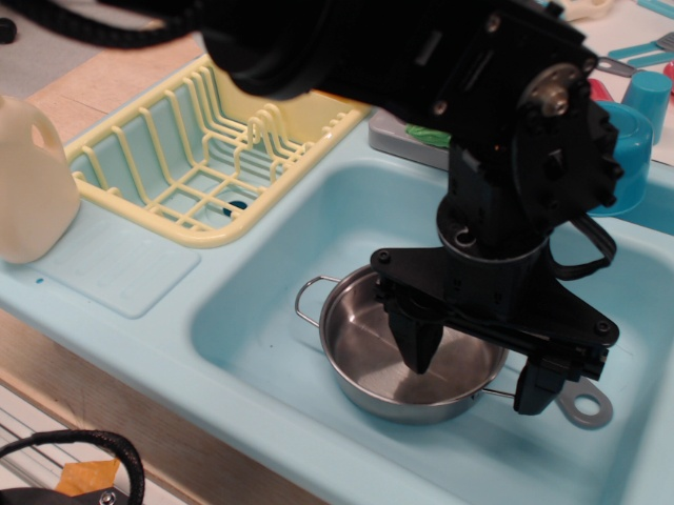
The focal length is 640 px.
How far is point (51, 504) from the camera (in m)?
0.265
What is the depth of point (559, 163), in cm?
19.7
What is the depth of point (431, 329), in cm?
30.2
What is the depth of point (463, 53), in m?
0.149
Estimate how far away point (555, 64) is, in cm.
16.3
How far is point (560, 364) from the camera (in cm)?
25.2
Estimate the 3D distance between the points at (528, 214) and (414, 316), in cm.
9.4
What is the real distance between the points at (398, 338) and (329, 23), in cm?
19.4
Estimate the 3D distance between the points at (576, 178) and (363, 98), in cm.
7.8
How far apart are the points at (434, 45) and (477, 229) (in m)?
0.083
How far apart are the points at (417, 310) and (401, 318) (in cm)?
0.8
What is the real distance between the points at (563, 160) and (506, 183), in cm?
2.2
